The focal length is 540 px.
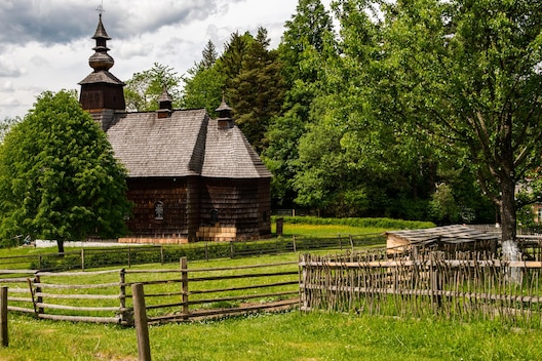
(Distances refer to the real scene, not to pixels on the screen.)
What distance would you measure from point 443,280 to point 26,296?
47.9 feet

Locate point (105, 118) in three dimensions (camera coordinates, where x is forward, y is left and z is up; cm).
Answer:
(4375, 1366, 512)

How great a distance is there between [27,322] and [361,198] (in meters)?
38.5

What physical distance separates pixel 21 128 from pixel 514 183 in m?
26.7

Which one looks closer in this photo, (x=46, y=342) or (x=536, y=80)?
(x=46, y=342)

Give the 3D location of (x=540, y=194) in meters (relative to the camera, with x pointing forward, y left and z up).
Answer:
(17.85, -8.88, -0.45)

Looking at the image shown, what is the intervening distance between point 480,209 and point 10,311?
151 ft

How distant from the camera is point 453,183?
50536mm

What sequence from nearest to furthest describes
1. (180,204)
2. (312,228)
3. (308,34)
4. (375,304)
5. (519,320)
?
(519,320) → (375,304) → (180,204) → (312,228) → (308,34)

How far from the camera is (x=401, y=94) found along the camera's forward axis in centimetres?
1661

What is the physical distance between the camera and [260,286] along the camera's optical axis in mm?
15756

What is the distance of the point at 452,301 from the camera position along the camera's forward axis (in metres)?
11.7

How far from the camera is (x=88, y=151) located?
31.5 meters

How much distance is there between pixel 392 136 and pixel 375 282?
6.37 metres

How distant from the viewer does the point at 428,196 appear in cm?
5399

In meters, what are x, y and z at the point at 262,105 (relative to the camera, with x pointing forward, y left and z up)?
(64.17, 1.05, 9.06)

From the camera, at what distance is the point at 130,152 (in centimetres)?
4062

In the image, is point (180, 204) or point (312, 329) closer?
point (312, 329)

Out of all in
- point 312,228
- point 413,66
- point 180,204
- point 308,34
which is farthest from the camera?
point 308,34

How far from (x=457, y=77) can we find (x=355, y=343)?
308 inches

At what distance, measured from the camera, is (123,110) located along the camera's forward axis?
45705 millimetres

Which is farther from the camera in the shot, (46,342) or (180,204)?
(180,204)

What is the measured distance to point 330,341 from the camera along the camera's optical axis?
11.3 m
